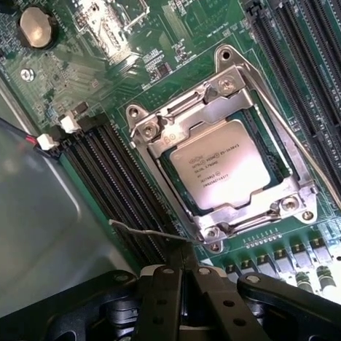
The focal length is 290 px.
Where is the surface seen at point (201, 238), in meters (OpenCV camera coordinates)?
(0.019, 0.042, 0.177)

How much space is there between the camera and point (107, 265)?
0.192 meters

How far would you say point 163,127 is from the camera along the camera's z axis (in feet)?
0.508

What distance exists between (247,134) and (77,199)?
11.5cm

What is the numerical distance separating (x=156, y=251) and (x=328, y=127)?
0.404 ft

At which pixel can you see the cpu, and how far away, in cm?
[228, 164], 15.1 cm

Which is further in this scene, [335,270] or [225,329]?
[335,270]

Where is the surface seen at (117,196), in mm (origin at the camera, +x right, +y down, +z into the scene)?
(-34, 16, 178)

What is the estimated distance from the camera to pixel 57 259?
0.510ft

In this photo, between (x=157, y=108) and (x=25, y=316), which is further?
(x=157, y=108)

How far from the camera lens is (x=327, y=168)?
14.4 cm

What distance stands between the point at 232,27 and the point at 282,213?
0.098m

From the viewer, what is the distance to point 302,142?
0.470ft

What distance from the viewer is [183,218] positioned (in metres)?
0.175

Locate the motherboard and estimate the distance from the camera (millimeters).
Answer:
(95, 64), 157 millimeters

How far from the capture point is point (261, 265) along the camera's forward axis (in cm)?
17.1

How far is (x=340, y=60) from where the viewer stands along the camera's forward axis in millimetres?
128

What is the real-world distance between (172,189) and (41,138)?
3.17 inches

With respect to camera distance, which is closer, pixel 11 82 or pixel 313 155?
pixel 313 155

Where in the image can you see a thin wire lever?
(118, 223)
